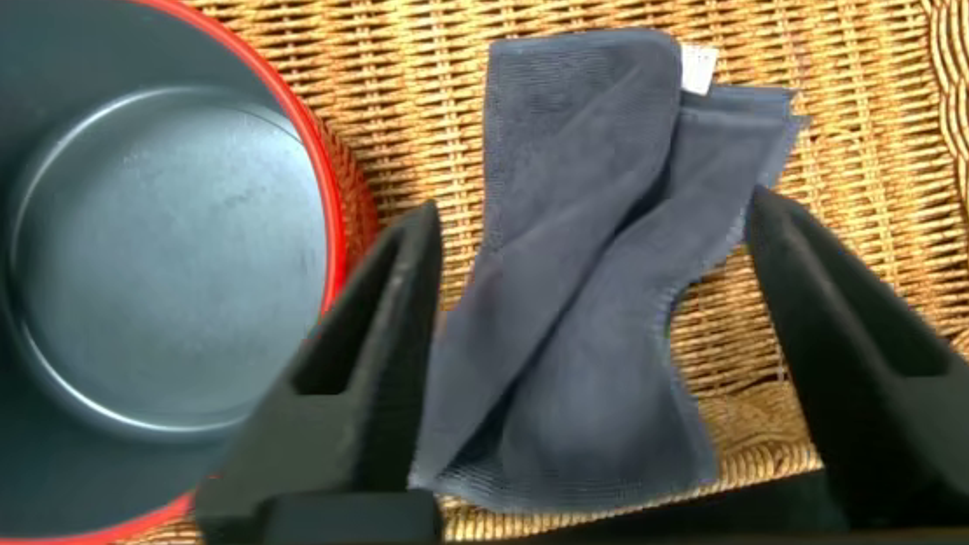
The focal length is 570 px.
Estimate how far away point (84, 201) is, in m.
0.20
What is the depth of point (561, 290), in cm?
18.4
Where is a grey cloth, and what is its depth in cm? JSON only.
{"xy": [594, 287], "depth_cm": 18.5}
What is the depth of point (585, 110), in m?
0.20
